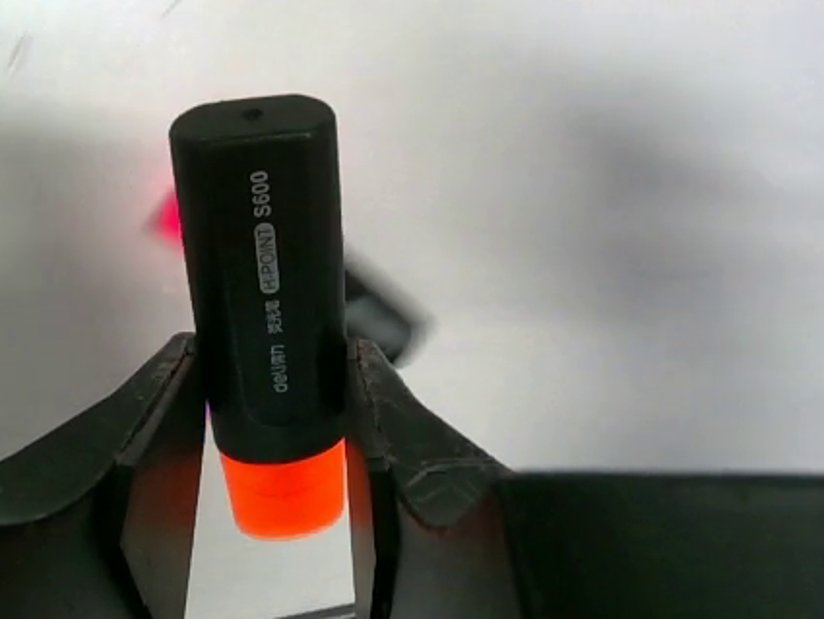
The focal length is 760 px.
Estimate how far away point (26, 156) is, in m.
0.20
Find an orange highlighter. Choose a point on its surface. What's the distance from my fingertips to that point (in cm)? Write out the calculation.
Where the fingertips would meet: pixel (275, 355), depth ≈ 14.9 cm
Orange highlighter: pixel (254, 163), depth ≈ 11.0 cm
Ahead = object depth - fingertip depth = 11.0 - 14.9 = -3.9 cm
Right of the fingertips ≈ -0.2 cm
Down from the fingertips ≈ -3.2 cm
Distance = sqrt(ahead^2 + right^2 + down^2) = sqrt((-3.9)^2 + (-0.2)^2 + (-3.2)^2) = 5.0 cm
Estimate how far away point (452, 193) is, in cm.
26.2
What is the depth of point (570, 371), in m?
0.33
